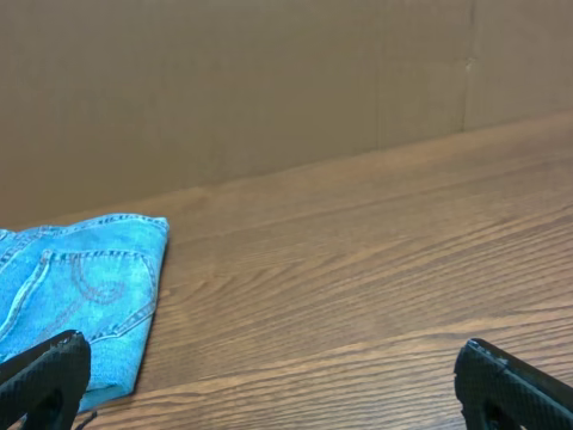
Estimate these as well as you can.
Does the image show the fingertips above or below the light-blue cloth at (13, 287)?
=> In the image, the fingertips are below the light-blue cloth at (13, 287).
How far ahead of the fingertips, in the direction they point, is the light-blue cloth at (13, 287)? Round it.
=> I'd say 23 cm.
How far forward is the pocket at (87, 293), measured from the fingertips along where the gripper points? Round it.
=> Roughly 22 cm.
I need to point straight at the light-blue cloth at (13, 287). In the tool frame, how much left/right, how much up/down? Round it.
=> It's 25 cm left and 15 cm down.
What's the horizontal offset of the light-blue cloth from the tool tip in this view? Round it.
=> Best guess: 25 cm left.
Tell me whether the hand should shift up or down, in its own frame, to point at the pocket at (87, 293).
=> The gripper should go down.
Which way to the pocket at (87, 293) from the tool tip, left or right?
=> Looks like left.
